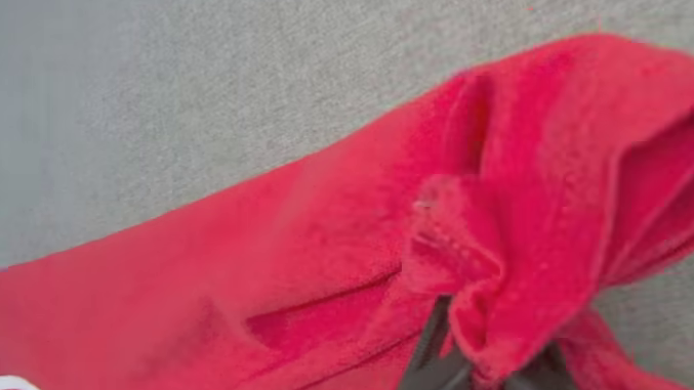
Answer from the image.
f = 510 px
distance from camera to the surface at <376, 242> (m): 0.159
the surface at <93, 105> to the surface at <256, 338> depth separation (m): 0.122
camera range to the surface at <391, 246> (m): 0.156
